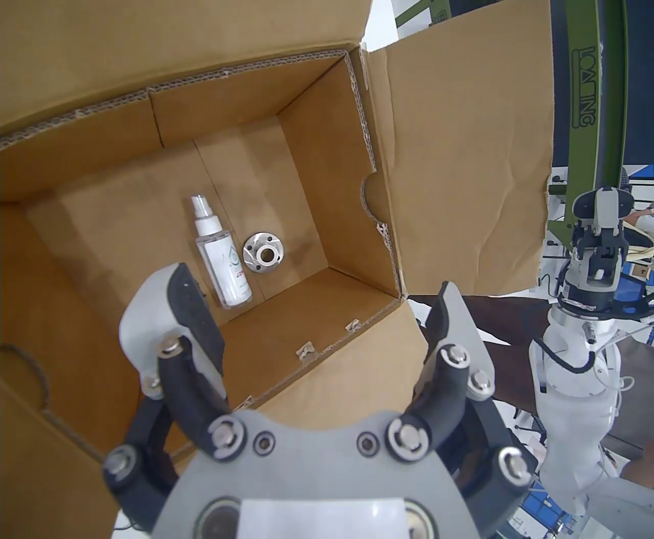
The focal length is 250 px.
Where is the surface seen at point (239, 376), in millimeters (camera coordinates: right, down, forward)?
(-72, 96, 221)

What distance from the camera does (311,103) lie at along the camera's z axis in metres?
0.217

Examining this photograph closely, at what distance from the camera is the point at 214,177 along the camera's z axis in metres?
0.249

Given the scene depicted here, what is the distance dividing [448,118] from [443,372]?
172mm

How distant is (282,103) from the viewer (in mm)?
230

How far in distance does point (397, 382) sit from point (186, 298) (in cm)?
20.7

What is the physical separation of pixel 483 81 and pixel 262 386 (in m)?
0.272

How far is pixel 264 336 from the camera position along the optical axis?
0.845 feet

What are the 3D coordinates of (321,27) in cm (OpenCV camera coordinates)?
(0.2, -15.1, 14.2)

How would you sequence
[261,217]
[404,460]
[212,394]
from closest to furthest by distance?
[404,460]
[212,394]
[261,217]

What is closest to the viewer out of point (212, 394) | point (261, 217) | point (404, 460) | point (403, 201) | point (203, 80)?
point (404, 460)

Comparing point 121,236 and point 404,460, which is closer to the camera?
point 404,460

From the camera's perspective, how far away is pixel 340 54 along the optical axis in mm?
165

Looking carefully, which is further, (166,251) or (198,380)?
(166,251)

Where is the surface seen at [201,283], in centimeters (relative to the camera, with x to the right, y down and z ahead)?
(-13.0, 1.2, 27.0)

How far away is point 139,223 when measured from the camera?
22.8cm

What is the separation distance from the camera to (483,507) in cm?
5.1

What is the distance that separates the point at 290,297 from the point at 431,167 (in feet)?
0.669

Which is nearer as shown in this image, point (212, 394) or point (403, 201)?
point (212, 394)

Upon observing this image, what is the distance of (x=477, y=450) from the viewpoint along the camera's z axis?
2.57 inches

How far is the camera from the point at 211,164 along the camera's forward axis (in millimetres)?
244

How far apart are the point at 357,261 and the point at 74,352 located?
0.863ft

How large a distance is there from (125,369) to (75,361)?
6.7cm
